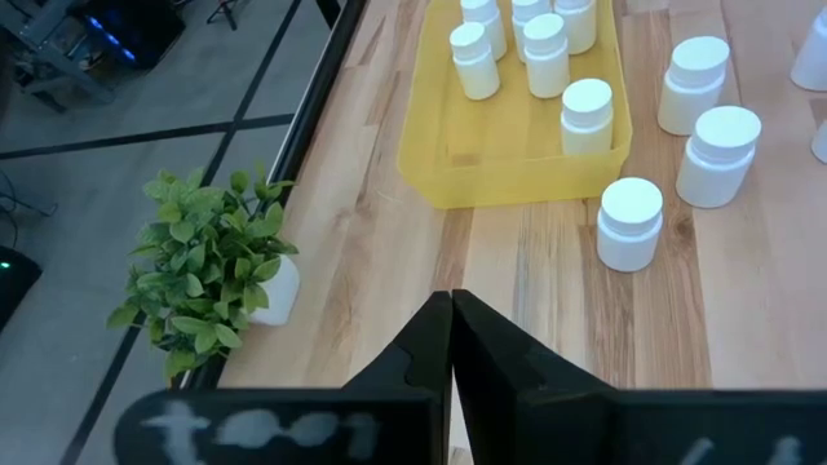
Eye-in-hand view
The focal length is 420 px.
Operator: Relative to the camera, where is the small plant? Axes are x right, y down, z forward; units are mm.
Robot: (-159, 10, 322)
